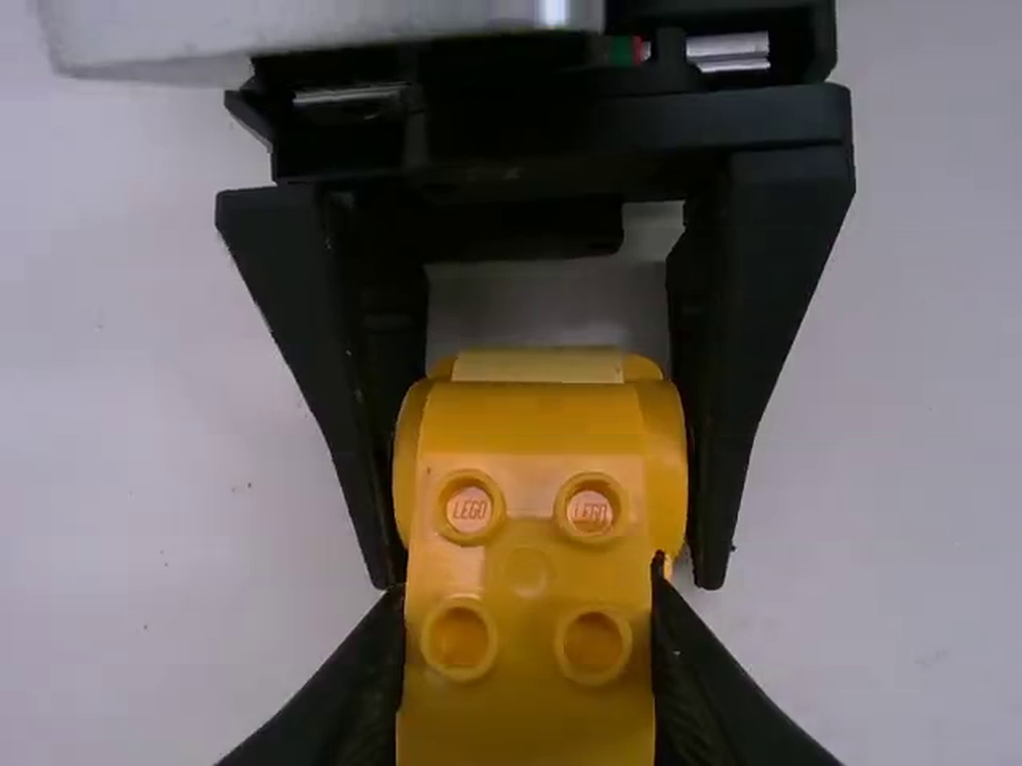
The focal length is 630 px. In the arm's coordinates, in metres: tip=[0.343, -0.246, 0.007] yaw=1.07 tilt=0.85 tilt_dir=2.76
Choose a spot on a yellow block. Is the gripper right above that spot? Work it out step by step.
Yellow block: at (540, 471)
Going straight down, the gripper lands at: (527, 615)
Offset right in the image ~ 0.003 m
Offset up in the image ~ 0.019 m
Image right, in the arm's axes = (cos(yaw), sin(yaw)) = (cos(1.07), sin(1.07)) = (0.480, 0.877)
Image up, in the arm's axes = (-sin(yaw), cos(yaw)) = (-0.877, 0.480)
Move = offset right * image right + offset up * image up = 0.003 * (0.480, 0.877) + 0.019 * (-0.877, 0.480) = (-0.015, 0.012) m
Target = tip + move = (0.343, -0.246) + (-0.015, 0.012) = (0.328, -0.234) m
Distance to move = sqrt((-0.015)**2 + 0.012**2) = 0.019 m
Lined up (within 0.02 m)? 0.019 < 0.02, so yes
